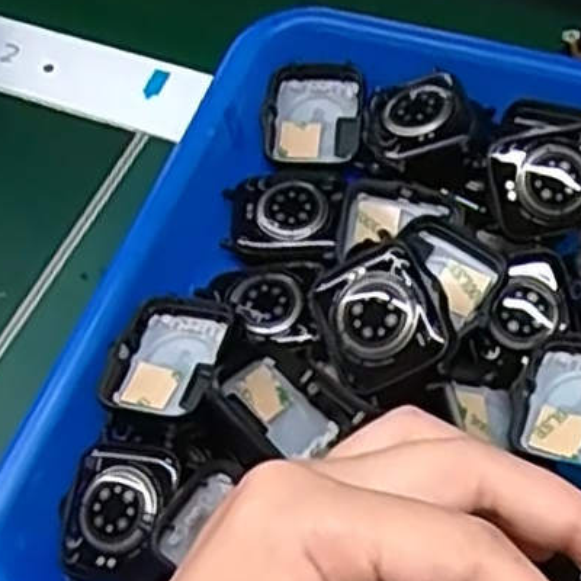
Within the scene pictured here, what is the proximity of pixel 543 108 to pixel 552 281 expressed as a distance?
0.075m

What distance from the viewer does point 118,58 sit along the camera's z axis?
1.538 feet

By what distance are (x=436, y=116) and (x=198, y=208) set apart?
0.087 m

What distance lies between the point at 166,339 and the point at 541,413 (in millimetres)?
118

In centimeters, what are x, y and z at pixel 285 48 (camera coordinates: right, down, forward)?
(-0.2, -9.0, 35.8)

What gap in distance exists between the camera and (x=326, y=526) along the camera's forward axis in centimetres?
17.8

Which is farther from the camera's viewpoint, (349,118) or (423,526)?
(349,118)

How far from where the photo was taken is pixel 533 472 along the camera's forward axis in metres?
0.207

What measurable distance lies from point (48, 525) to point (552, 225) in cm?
18.2

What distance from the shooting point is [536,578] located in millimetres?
183

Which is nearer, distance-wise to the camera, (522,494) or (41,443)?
(522,494)

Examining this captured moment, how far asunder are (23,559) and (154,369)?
67 millimetres

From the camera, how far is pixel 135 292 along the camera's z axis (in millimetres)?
304

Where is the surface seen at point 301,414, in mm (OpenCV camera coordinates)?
(3, 38, 287)

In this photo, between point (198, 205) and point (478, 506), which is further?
point (198, 205)

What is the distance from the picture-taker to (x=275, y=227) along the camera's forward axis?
1.066 feet

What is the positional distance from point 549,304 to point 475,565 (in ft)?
0.423

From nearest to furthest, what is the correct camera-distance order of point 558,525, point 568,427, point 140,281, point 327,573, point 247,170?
point 327,573 → point 558,525 → point 568,427 → point 140,281 → point 247,170

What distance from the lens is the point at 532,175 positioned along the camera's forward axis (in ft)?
1.000

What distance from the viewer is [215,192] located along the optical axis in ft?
1.104

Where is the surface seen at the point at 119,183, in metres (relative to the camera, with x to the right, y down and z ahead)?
(-0.068, -0.042, 0.384)

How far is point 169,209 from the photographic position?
320 mm

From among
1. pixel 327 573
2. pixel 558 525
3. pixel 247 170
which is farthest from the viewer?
pixel 247 170
